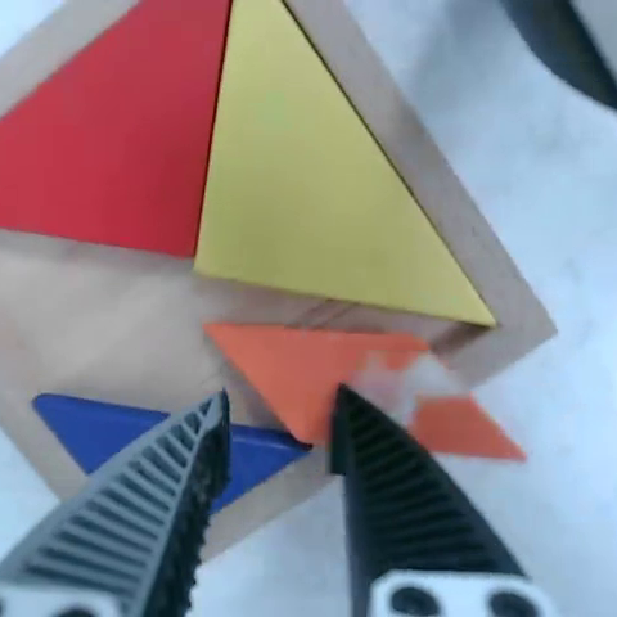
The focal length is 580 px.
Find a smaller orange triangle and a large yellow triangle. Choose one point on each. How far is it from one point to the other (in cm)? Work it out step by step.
Smaller orange triangle: at (450, 424), depth ≈ 13.7 cm
Large yellow triangle: at (310, 212), depth ≈ 13.3 cm
Offset across the image ≈ 6.0 cm
Depth offset = 13.7 − 13.3 = 0.4 cm
Total distance = √(offset across the image² + depth offset²) = √(6.0² + 0.4²) = 6.0 cm
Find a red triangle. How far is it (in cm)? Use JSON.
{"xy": [97, 160], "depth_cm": 13.3}
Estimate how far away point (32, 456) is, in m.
0.15
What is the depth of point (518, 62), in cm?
13.2
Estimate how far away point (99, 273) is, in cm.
14.3
